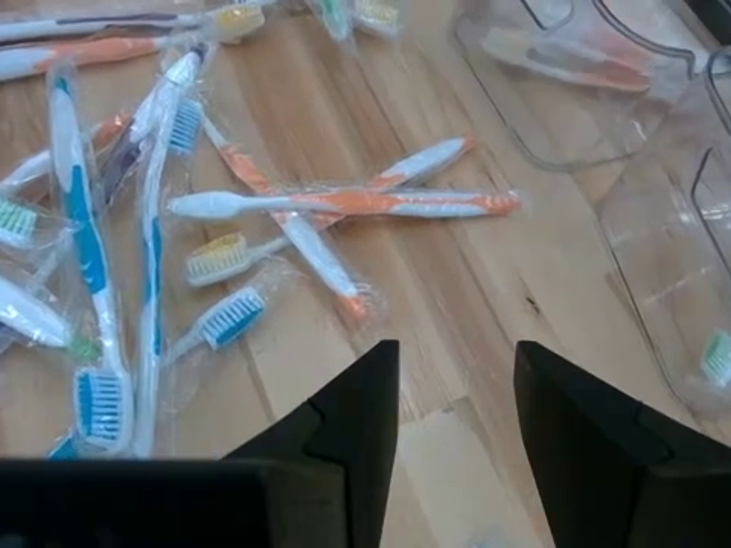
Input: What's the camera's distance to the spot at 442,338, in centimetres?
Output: I'd estimate 24.7 cm.
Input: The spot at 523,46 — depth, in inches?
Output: Approximately 13.4 in.
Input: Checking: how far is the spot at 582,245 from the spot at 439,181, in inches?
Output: roughly 3.7 in
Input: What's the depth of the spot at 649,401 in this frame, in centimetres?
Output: Estimated at 24.9 cm.
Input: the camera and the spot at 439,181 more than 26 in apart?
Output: No.
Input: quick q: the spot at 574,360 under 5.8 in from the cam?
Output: No.
